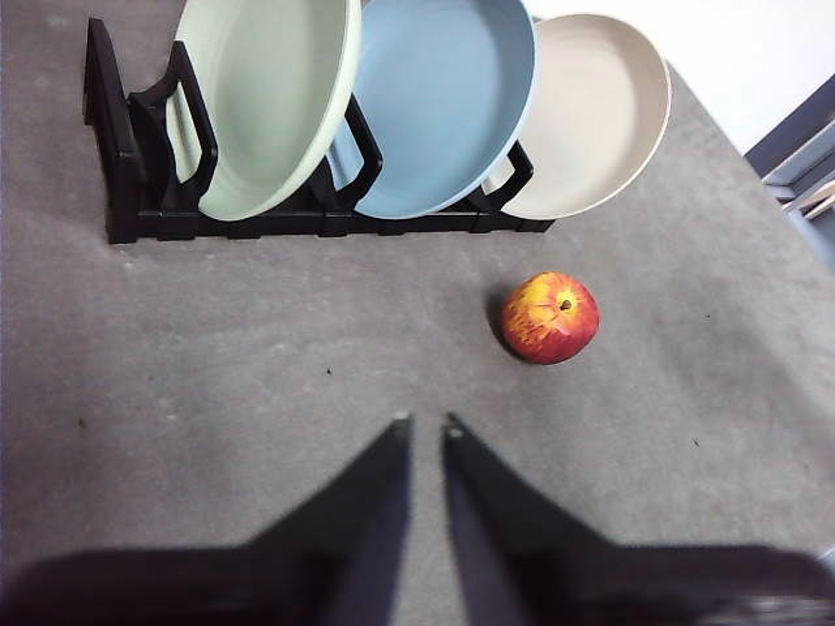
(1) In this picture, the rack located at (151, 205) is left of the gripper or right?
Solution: left
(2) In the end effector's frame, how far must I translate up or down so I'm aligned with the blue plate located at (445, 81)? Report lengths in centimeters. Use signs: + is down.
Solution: -8.0
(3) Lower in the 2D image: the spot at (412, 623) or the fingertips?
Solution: the spot at (412, 623)
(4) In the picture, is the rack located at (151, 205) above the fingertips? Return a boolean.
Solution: true
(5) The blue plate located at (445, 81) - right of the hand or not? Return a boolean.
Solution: true
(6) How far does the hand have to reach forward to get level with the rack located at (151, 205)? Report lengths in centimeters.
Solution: 27.2
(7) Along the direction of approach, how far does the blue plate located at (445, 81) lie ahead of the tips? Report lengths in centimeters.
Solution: 38.9
